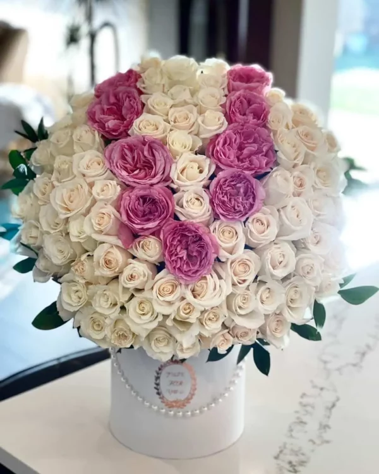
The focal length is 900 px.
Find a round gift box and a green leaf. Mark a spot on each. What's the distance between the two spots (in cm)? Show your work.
Round gift box: at (177, 404), depth ≈ 125.1 cm
Green leaf: at (357, 294), depth ≈ 124.7 cm
Gap in the image plane ≈ 29.5 cm
Depth gap = 125.1 - 124.7 = 0.4 cm
Distance = √(gap in the image plane² + depth gap²) = √(29.5² + 0.4²) = 29.5 cm
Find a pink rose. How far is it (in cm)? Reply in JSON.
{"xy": [139, 160], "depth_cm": 115.8}
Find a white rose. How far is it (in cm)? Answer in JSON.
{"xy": [297, 299], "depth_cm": 118.0}
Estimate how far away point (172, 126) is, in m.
1.18
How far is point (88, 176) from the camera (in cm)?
116.8
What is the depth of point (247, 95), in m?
1.21
